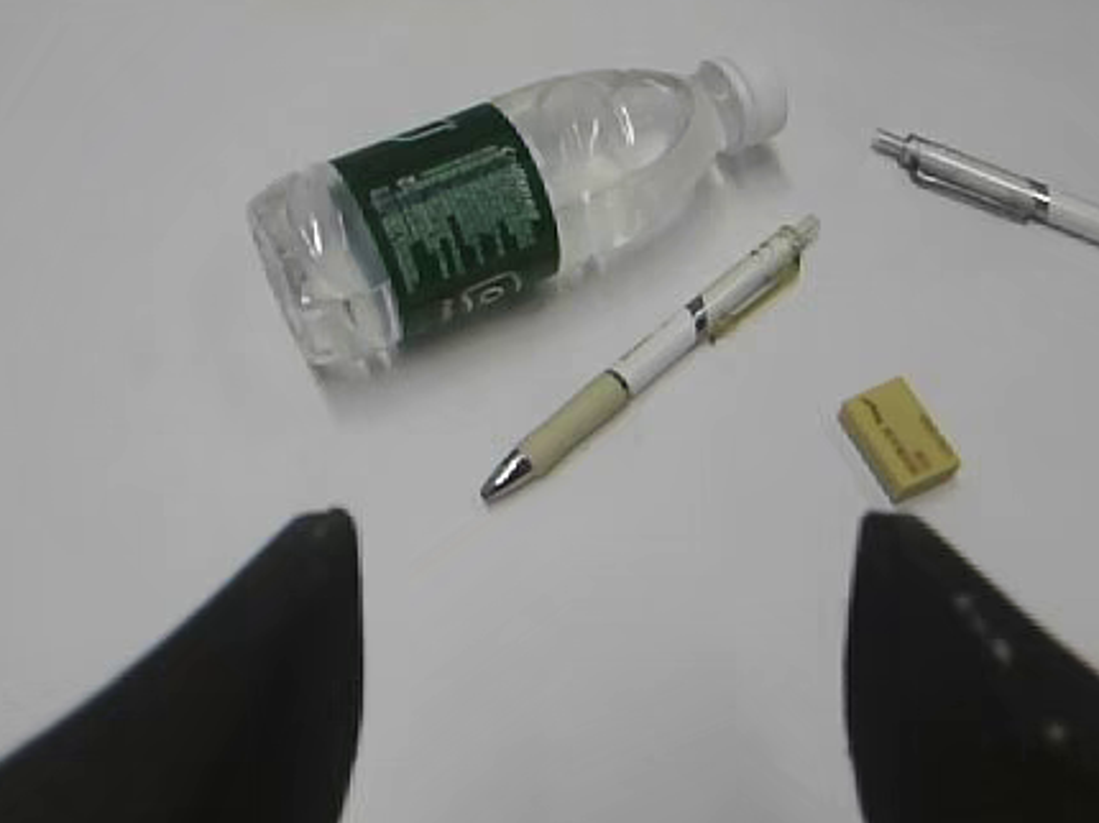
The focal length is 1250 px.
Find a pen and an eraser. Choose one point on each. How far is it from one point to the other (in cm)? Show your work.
Pen: at (650, 359), depth ≈ 38.9 cm
Eraser: at (900, 440), depth ≈ 37.2 cm
Gap across the image ≈ 7.6 cm
Depth gap = 38.9 - 37.2 = 1.7 cm
Straight-line distance = √(gap across the image² + depth gap²) = √(7.6² + 1.7²) = 7.8 cm
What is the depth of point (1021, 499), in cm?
37.4
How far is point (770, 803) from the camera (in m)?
0.323
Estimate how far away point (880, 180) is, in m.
0.442
